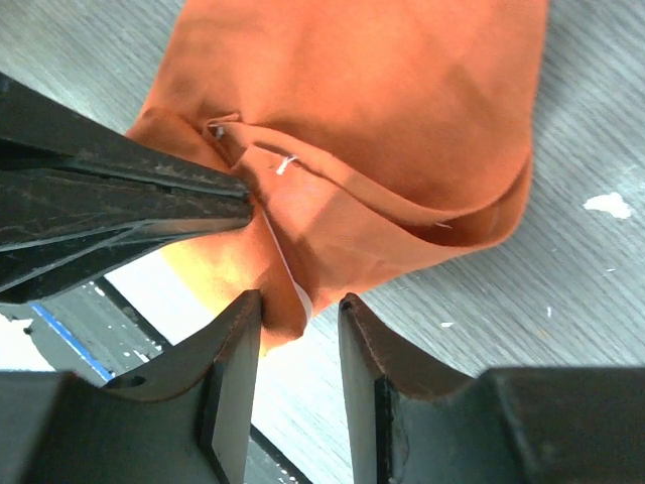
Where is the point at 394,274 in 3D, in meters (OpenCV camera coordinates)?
(0.024, 0.011, 0.146)

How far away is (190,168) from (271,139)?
0.028 m

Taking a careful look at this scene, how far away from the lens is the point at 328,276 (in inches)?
5.89

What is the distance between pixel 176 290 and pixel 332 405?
0.092 meters

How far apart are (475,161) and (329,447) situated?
6.17 inches

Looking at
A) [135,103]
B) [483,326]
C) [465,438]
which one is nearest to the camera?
[465,438]

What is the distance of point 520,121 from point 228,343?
9.3 cm

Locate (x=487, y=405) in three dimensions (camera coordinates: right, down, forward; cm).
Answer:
(1.4, 1.4, 3.6)

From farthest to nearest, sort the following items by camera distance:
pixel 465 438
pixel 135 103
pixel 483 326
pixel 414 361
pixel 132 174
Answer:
pixel 135 103 > pixel 483 326 > pixel 132 174 > pixel 414 361 > pixel 465 438

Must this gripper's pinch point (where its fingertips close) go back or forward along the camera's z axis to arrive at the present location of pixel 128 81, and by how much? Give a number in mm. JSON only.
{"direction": "forward", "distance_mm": 20}

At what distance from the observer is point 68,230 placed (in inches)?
3.82

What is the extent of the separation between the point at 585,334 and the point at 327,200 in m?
0.091

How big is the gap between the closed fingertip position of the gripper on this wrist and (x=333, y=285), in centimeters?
1.3

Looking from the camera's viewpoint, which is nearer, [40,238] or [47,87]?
[40,238]

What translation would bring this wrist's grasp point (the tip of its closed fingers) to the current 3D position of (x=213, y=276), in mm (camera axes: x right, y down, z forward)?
(-32, -7, 12)

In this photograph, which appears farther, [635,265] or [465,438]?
[635,265]

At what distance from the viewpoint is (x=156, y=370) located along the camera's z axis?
7.8 centimetres

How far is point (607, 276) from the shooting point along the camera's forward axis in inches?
5.03

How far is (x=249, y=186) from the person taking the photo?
14.8 centimetres

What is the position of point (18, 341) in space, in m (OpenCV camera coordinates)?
(-0.215, 0.070, 0.297)

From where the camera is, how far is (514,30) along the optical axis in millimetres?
110

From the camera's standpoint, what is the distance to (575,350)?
14.1cm

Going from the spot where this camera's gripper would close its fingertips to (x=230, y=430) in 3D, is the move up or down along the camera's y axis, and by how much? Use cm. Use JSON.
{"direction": "down", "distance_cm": 1.8}

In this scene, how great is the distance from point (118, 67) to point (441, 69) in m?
0.124

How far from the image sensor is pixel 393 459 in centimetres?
6.0

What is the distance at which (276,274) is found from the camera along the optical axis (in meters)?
0.148

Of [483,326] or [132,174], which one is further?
[483,326]
